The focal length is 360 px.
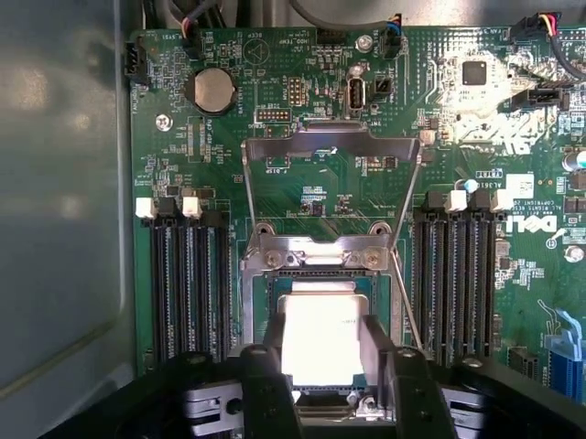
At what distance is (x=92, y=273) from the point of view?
14.3 cm

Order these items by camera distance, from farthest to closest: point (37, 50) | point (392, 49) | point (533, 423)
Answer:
point (392, 49) → point (37, 50) → point (533, 423)

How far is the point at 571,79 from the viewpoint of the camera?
0.543 feet

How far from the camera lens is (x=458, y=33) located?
0.543ft

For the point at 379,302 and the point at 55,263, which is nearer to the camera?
the point at 55,263

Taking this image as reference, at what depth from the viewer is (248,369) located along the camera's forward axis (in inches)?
3.85

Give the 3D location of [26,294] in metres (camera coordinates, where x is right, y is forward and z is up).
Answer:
(-0.080, 0.107, -0.021)

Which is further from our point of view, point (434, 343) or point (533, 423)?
point (434, 343)

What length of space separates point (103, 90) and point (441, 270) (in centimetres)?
17.0

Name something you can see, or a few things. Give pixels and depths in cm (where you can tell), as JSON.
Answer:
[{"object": "cpu", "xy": [320, 310], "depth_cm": 16.4}, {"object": "cover", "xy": [333, 139], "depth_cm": 11.6}, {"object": "thin wire lever", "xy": [406, 303]}, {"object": "board", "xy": [229, 183], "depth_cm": 17.0}]

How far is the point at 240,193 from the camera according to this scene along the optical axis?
171 millimetres

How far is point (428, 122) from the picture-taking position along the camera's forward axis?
0.549 ft

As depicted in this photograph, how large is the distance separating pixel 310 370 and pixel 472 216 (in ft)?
0.327

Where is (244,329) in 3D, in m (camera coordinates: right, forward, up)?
(-0.023, 0.171, -0.051)

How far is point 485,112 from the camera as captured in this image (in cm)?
16.7

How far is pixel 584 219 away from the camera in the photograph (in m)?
0.169

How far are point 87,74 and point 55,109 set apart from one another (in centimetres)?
2.7

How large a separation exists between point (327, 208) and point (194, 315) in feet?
0.267
